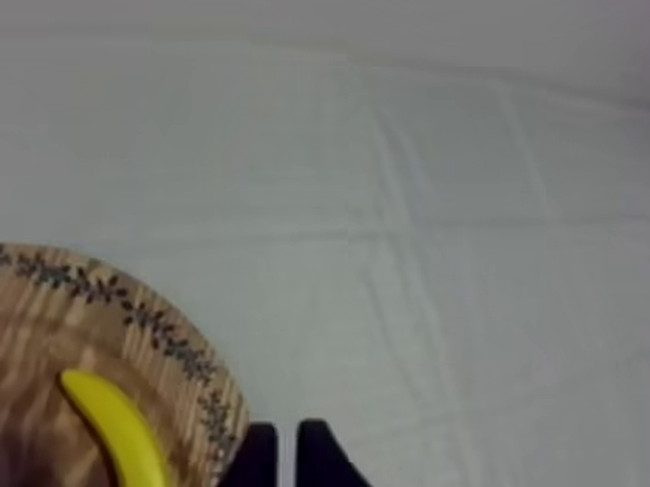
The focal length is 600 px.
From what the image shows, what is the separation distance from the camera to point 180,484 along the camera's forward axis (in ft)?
1.236

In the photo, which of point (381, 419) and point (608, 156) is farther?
point (608, 156)

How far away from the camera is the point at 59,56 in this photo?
0.473 metres

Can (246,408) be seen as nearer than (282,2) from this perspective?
Yes

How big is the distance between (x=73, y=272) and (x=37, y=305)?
3.8cm

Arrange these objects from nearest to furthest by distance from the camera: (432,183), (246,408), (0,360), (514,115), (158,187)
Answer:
(0,360)
(246,408)
(158,187)
(432,183)
(514,115)

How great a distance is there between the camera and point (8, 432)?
0.344 metres

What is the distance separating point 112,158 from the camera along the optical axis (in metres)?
0.475

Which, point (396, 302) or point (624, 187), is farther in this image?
point (624, 187)

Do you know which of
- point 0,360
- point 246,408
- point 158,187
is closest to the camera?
point 0,360

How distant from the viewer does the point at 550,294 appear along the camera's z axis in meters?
0.601

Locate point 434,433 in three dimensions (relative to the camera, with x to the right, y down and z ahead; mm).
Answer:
(93, 157, 476)

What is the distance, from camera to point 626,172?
2.555ft

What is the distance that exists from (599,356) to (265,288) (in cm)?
37.9

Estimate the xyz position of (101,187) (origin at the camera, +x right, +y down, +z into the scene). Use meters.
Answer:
(-0.180, -0.046, 0.461)

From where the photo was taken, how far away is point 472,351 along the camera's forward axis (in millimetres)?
527

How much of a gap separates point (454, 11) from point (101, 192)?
0.395 m

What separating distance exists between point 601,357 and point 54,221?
0.558m

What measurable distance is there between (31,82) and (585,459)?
634mm

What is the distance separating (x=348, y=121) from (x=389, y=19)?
0.372 feet

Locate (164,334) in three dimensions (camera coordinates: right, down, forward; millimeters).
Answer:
(-116, 67, 423)

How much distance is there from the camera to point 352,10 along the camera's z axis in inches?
21.53

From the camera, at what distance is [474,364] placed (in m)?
0.522
